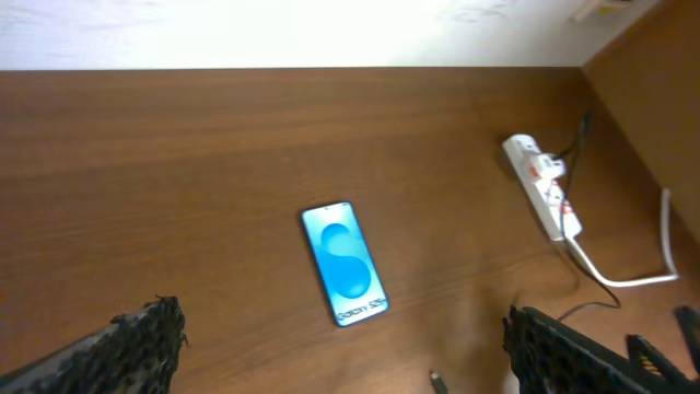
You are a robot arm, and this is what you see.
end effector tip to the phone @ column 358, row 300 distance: 371 millimetres
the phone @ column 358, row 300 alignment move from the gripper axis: 10 millimetres right; 245 millimetres down
